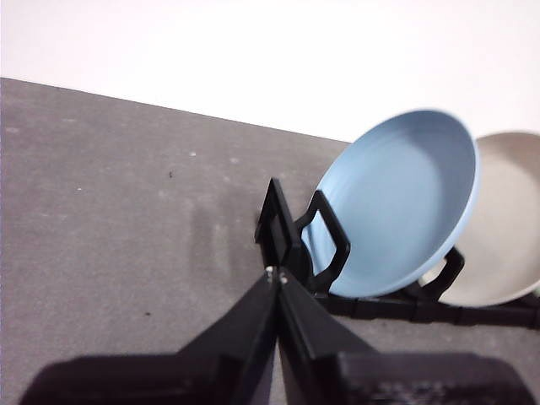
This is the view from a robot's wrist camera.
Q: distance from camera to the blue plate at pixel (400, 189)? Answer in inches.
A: 15.3 inches.
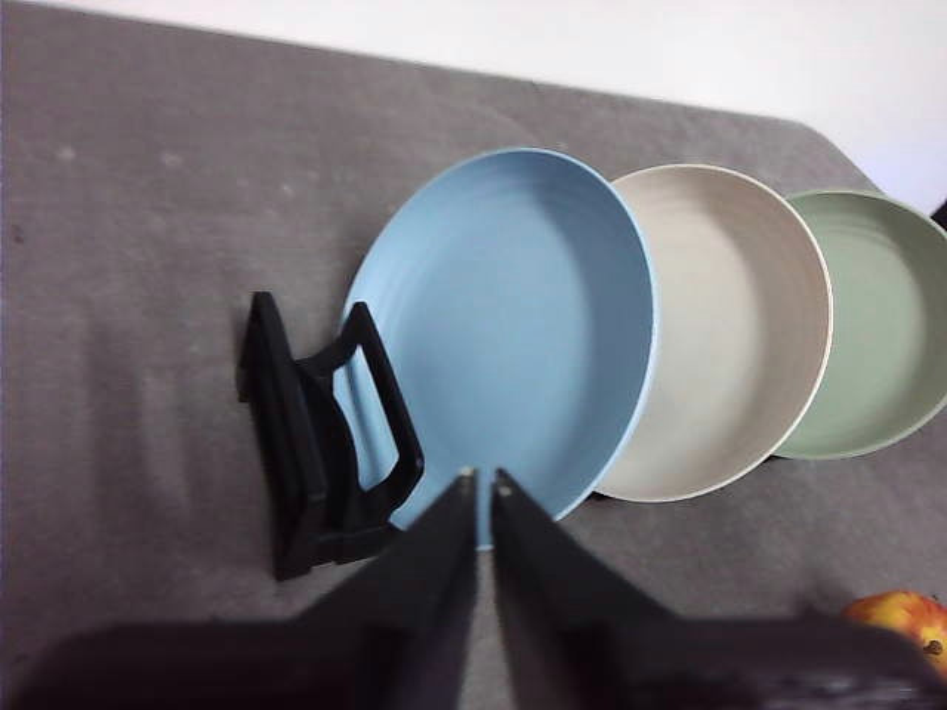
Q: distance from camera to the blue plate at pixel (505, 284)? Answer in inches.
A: 14.3 inches.
